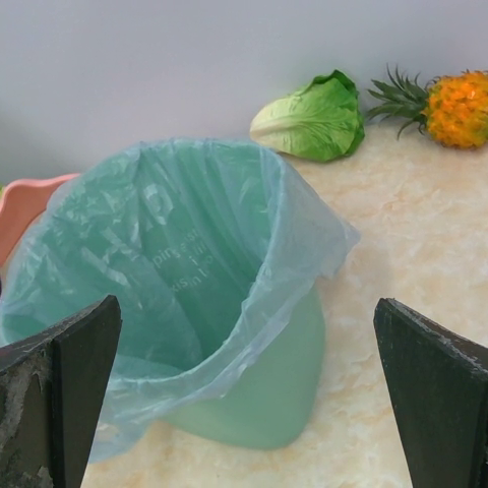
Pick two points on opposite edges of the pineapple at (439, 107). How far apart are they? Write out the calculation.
Real span ≈ 8.7 cm
Edges: (438, 142), (440, 76)
Span in pixels = sqrt((440 - 438)^2 + (142 - 76)^2) = 66 px
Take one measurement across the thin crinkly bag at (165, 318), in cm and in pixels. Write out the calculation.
Real span ≈ 24.2 cm
Edges: (130, 446), (215, 140)
Span in pixels = sqrt((215 - 130)^2 + (446 - 140)^2) = 318 px
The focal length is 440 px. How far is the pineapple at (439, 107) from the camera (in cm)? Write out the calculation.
Depth = focal length * real span / span in pixels = 440 * 8.7 / 66 = 58.0 cm
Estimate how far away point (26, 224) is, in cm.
66.6
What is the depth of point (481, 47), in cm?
62.6
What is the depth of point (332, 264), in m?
0.36
